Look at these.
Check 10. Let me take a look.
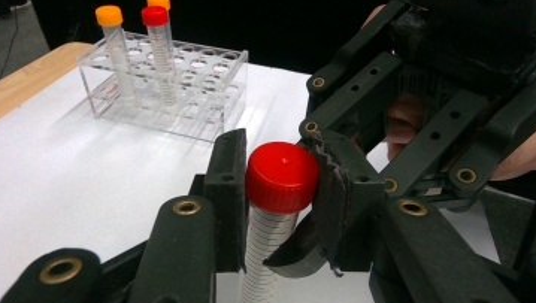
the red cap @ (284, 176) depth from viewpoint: 93 mm.
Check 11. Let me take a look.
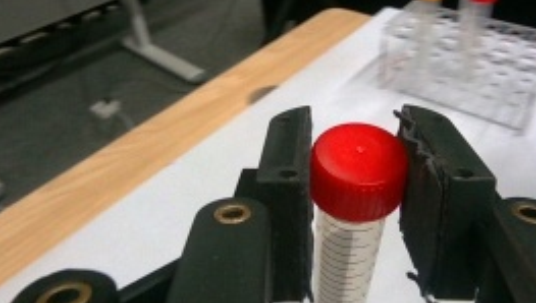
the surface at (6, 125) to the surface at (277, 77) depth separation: 1052 mm.
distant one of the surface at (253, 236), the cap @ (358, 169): The cap @ (358, 169).
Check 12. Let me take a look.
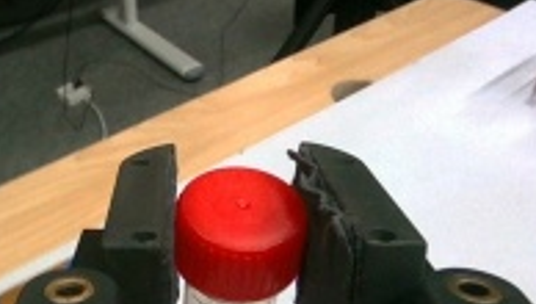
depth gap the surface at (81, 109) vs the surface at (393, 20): 898 mm.
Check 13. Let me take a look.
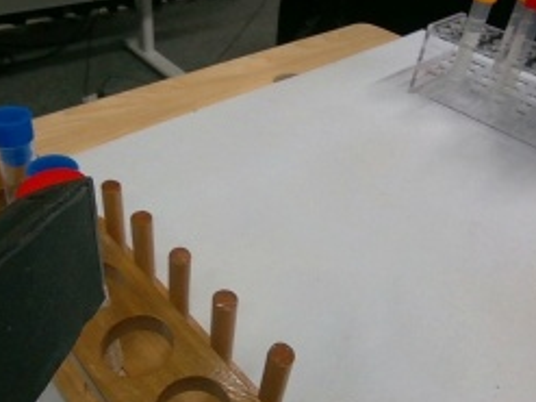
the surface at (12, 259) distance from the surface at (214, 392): 101 mm.
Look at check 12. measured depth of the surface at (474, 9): 683 mm.
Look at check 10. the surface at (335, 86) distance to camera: 141 mm.
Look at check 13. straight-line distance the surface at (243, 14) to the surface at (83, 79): 1006 mm.
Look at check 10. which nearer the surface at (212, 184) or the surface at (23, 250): The surface at (212, 184).
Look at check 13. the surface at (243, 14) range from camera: 2372 mm.
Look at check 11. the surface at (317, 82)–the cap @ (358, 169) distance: 417 mm.
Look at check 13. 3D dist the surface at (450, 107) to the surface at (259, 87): 205 mm.
